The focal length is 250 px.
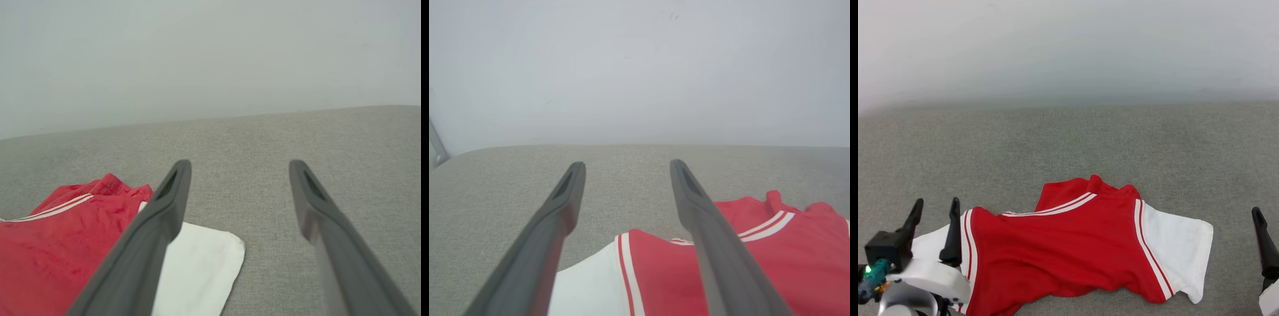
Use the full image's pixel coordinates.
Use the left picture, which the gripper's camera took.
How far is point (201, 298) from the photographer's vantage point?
0.741 feet

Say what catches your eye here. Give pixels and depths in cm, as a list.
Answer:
- garment (40, 256): 25.0 cm

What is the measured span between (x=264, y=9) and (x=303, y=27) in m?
0.095

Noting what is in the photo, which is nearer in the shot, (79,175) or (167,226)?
(167,226)

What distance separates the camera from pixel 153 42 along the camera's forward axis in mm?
578

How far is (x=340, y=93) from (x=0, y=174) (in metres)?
0.729

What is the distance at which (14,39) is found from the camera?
0.626m

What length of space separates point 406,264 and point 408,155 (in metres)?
0.174

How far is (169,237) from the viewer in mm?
85

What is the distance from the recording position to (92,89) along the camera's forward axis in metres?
0.679

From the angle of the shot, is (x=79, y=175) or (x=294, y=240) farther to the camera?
(x=79, y=175)

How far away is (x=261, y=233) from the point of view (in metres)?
0.262

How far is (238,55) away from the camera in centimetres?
56.4

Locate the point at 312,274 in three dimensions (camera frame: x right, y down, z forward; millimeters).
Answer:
(95, 109, 222)

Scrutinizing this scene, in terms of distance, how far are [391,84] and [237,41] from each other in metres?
0.389

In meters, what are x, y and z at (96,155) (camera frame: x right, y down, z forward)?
(-0.196, -0.005, 0.446)

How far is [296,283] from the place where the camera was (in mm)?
219

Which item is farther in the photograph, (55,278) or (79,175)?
(79,175)
